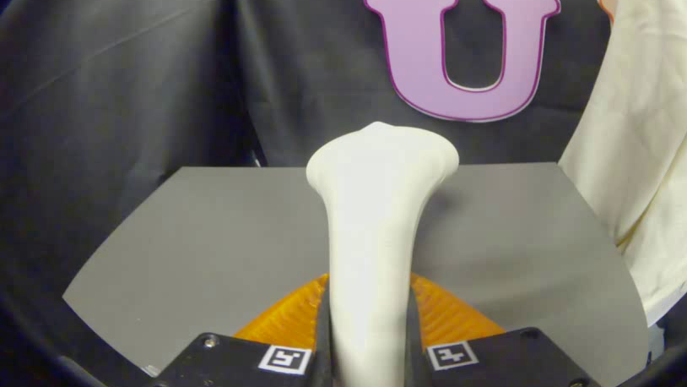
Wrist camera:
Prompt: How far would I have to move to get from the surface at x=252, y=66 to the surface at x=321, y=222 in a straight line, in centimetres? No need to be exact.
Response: I'd say 34 cm.

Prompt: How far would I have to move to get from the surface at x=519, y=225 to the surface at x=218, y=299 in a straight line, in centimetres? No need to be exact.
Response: I'd say 26 cm.

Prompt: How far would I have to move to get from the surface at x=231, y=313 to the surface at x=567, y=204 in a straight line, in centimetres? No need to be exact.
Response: I'd say 31 cm.

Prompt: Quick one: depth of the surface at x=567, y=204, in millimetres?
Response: 203 mm or so.

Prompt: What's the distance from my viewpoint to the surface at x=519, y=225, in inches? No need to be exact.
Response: Looks like 8 in.

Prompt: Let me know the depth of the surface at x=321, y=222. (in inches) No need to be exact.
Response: Around 10 in.

